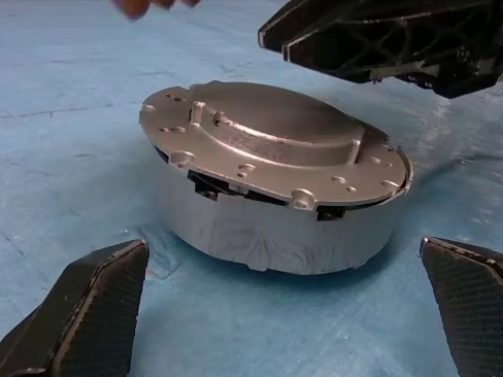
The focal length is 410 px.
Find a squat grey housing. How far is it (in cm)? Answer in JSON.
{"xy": [276, 181], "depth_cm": 11.2}
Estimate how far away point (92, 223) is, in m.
0.142
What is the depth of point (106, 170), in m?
0.171
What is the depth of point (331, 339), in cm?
11.5
